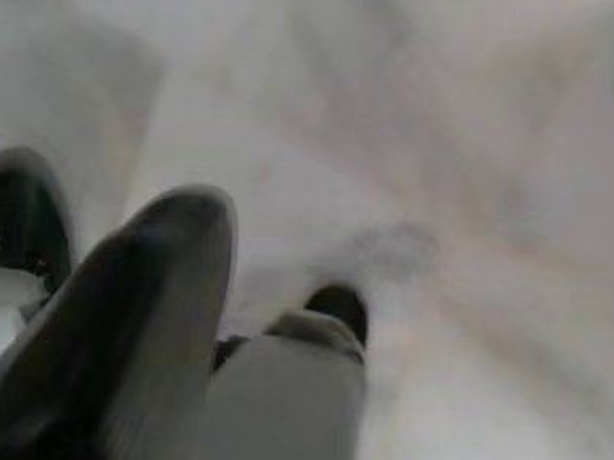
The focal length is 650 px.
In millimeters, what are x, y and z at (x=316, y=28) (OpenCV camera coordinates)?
(10, -197, 617)

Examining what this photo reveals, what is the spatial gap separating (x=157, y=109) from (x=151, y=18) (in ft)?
0.32

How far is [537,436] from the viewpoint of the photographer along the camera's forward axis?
1.966 ft

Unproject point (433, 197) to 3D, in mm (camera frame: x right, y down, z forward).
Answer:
(121, -31, 606)

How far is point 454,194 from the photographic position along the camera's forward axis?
60.3 cm

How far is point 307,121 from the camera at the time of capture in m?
0.63

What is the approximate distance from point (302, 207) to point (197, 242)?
545 mm

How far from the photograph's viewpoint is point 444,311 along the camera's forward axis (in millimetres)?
604

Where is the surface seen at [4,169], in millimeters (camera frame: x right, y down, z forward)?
(-258, -53, 568)

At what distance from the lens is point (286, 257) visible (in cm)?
61.9

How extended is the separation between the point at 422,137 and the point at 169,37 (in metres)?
0.27

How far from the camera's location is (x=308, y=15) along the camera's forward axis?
61.8 cm

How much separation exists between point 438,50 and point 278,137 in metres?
0.18

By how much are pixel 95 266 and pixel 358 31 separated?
0.58 m

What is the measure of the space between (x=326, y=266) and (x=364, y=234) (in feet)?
0.15

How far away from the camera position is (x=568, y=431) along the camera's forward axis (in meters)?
0.59

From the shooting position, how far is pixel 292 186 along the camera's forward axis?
63.2 centimetres

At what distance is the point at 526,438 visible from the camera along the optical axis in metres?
0.60
